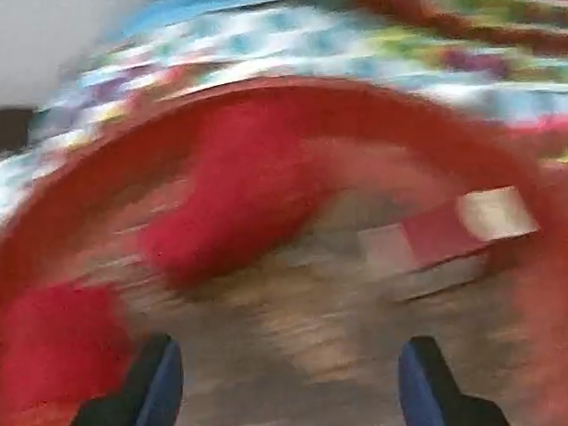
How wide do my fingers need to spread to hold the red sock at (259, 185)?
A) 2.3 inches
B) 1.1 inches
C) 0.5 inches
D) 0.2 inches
A
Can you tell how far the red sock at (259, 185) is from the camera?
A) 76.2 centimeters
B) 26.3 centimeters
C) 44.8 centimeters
B
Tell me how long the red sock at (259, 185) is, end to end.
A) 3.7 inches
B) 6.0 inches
A
